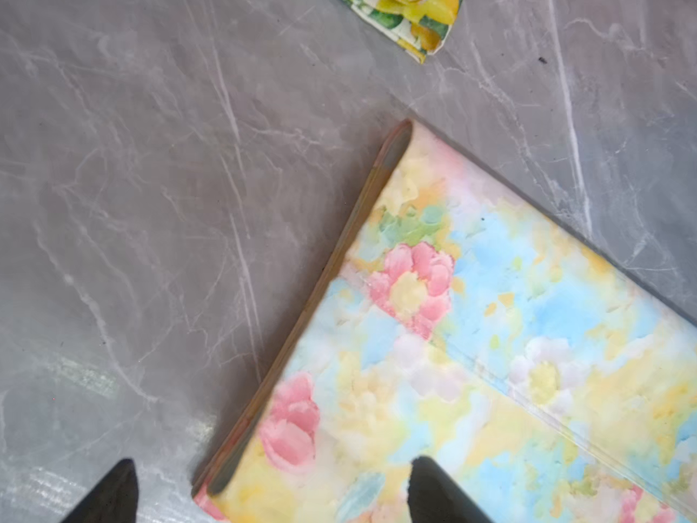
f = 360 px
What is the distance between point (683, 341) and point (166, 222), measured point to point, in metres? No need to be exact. 0.28 m
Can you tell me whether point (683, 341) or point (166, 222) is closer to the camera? point (166, 222)
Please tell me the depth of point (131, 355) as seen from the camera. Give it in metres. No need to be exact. 0.14 m
